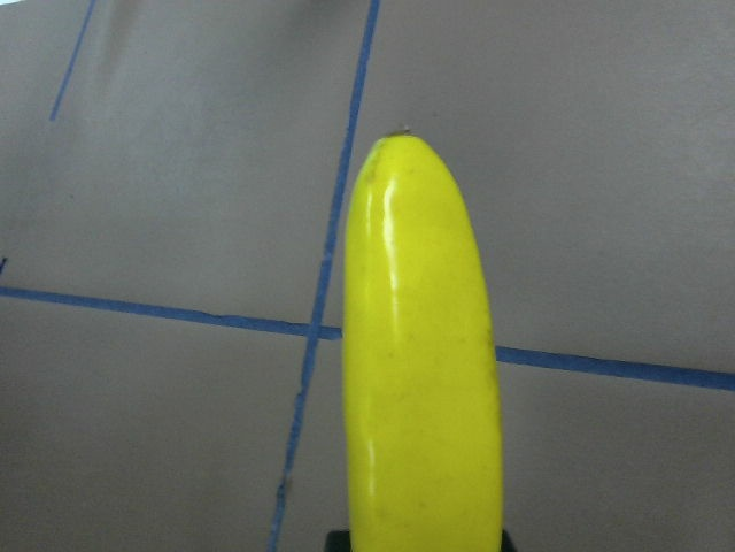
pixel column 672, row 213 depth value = 34 centimeters
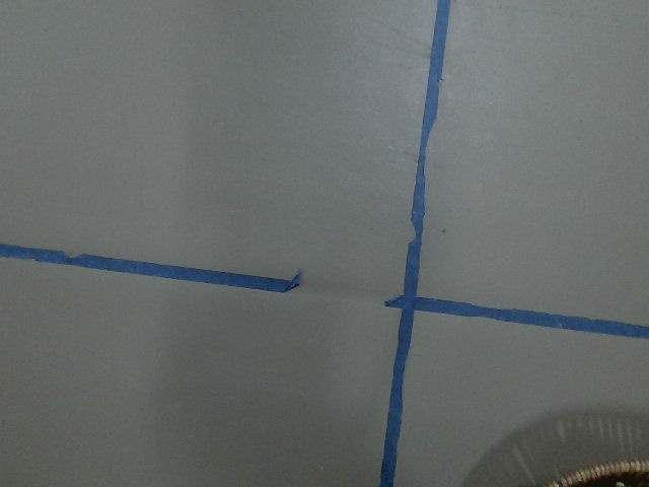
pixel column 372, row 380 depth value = 34 centimeters
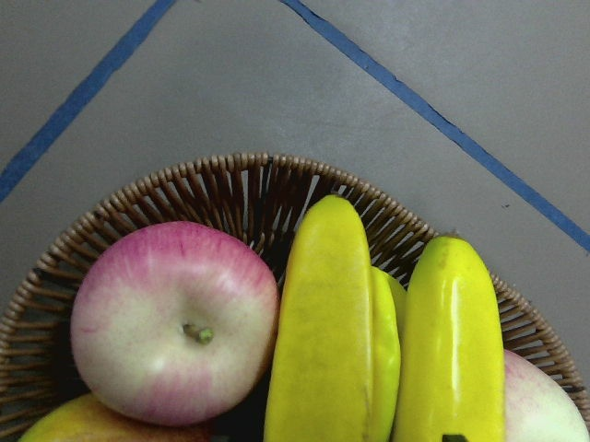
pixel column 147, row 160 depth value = 23 centimeters
